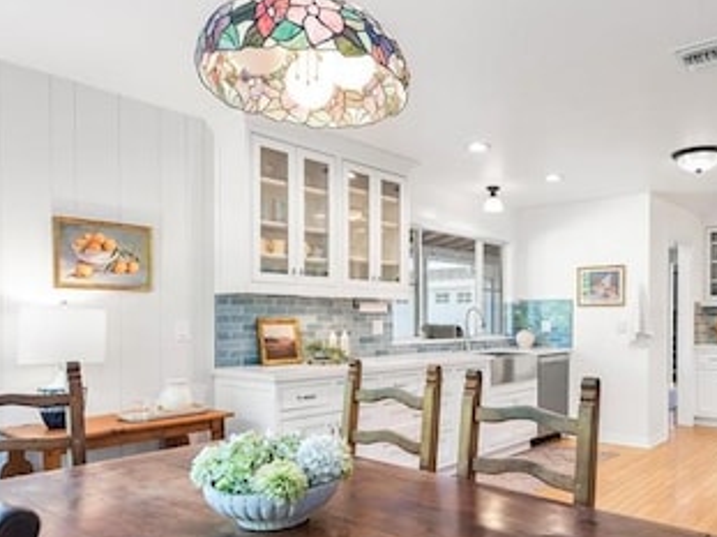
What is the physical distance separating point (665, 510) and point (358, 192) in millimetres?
2940

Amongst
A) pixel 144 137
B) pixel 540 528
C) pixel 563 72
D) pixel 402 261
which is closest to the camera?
pixel 540 528

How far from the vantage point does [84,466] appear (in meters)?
2.05

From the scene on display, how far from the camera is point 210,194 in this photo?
3.93 m

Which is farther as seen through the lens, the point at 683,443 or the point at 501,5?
the point at 683,443

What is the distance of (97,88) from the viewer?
3549mm

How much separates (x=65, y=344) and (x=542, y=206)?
4599mm

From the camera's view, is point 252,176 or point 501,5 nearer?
point 501,5

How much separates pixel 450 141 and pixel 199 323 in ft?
6.55

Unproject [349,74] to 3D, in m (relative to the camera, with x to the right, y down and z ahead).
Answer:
(0.00, -0.50, 1.70)

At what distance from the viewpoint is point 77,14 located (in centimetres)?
275

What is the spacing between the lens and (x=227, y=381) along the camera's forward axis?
379 centimetres

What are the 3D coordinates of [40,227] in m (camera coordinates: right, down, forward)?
(-1.49, -0.18, 3.34)

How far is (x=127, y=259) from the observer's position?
3.59m

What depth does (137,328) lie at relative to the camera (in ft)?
11.8

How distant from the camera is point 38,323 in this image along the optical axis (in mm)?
3035

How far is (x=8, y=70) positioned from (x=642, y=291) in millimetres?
4770

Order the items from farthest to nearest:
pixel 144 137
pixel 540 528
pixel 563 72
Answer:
pixel 144 137 → pixel 563 72 → pixel 540 528

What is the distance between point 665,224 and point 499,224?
1.65 metres

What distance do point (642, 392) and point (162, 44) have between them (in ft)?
15.1

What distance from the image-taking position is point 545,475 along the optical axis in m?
1.53

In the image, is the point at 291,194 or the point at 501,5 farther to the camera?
the point at 291,194

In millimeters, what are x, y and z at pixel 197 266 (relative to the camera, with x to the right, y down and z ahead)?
(-904, 8, 3871)
